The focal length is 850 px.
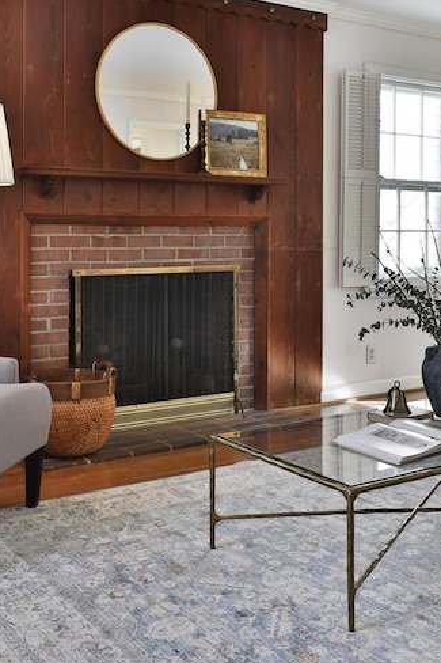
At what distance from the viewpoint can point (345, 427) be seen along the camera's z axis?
3001mm

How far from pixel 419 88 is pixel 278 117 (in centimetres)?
126

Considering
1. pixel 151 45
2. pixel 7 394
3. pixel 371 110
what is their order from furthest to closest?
pixel 371 110, pixel 151 45, pixel 7 394

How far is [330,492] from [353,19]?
9.95 feet

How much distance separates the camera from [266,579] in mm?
2670

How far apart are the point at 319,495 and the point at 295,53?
2680 millimetres

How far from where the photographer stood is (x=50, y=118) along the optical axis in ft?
13.6

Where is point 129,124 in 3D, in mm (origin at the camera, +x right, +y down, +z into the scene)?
(-469, -1066, 4329)

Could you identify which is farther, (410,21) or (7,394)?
(410,21)

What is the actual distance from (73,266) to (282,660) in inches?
103

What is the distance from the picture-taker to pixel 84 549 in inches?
115

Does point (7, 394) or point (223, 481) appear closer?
point (7, 394)

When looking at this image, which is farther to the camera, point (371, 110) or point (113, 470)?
point (371, 110)

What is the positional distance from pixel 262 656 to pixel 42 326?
2457mm

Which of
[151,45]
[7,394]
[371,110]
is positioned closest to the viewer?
[7,394]

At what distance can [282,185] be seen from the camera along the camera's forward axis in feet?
16.1

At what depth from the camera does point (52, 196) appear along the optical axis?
4.18 m

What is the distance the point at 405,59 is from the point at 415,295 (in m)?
2.73

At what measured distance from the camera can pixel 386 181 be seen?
213 inches

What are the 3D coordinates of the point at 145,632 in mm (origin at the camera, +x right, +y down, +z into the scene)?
(-193, 780, 2346)

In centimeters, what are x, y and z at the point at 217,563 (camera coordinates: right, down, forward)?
(-1, 72, 279)

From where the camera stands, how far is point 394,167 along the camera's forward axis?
546 cm

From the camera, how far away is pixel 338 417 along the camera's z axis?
3.13 m
